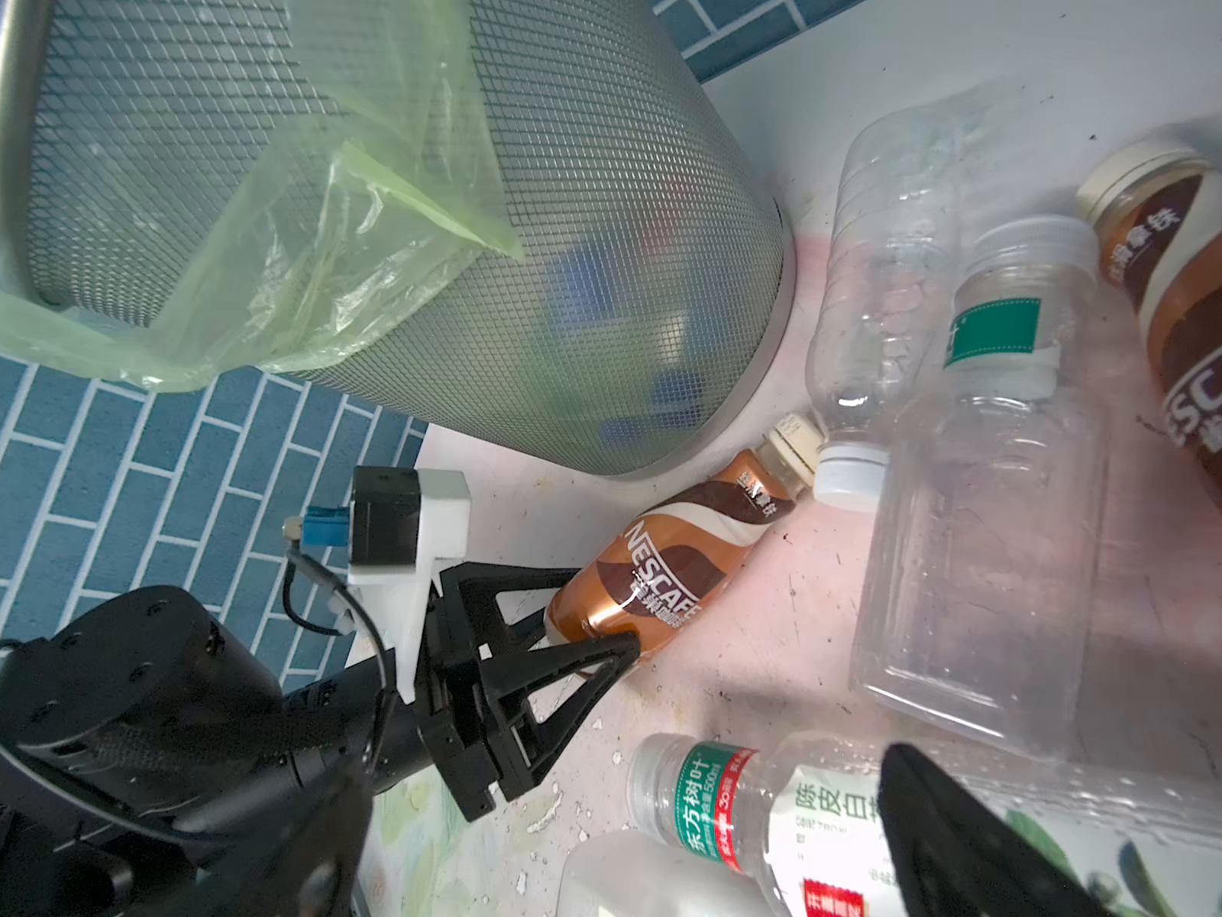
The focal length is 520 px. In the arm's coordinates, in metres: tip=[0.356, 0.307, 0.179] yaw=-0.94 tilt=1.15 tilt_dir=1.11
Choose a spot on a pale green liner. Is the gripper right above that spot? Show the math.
Pale green liner: at (364, 238)
Where the gripper would land: (854, 771)
Error right in the picture ≈ -0.055 m
Error up in the picture ≈ 0.135 m
Picture right, in the arm's axes = (cos(yaw), sin(yaw)) = (cos(-0.94), sin(-0.94)) = (0.590, -0.808)
Picture up, in the arm's axes = (-sin(yaw), cos(yaw)) = (0.808, 0.590)
Move = error right * picture right + error up * picture up = -0.055 * (0.590, -0.808) + 0.135 * (0.808, 0.590) = (0.077, 0.124) m
Target = tip + move = (0.356, 0.307) + (0.077, 0.124) = (0.433, 0.431) m
Distance to move = sqrt(0.077^2 + 0.124^2) = 0.146 m
Lined up (within 0.02 m)? 0.146 >= 0.02, so no
